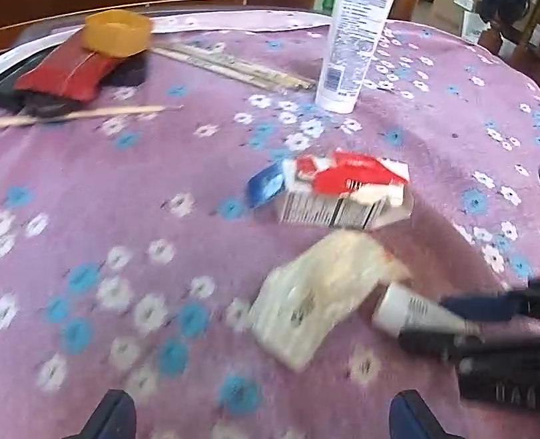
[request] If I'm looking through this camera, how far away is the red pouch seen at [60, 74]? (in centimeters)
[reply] 34.0 cm.
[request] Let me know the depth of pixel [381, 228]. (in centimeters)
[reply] 32.0 cm.
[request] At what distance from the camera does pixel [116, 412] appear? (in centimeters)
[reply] 9.5 cm.
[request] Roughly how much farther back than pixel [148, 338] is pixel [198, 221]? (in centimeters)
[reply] 6.9 cm.
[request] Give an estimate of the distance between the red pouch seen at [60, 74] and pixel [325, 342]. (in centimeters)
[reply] 33.5 cm.
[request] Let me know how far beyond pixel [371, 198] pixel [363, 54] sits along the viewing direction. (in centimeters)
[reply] 10.0 cm.
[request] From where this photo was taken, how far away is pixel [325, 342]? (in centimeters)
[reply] 24.4 cm.
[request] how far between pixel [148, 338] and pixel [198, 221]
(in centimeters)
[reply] 9.9 cm.
